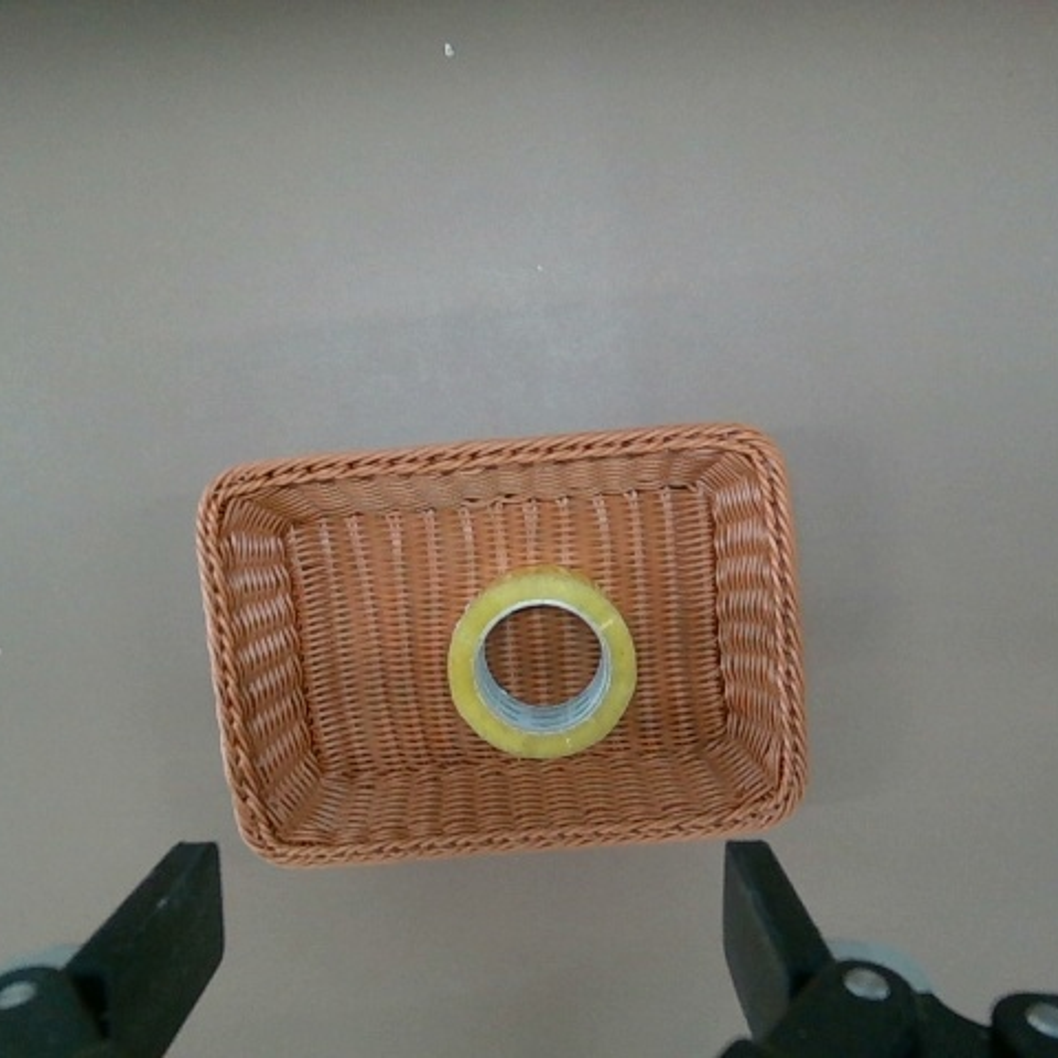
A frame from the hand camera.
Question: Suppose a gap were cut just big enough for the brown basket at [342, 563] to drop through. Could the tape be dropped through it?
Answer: yes

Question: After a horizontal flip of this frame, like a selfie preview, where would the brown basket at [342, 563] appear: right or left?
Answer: right

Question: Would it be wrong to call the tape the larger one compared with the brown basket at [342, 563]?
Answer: yes

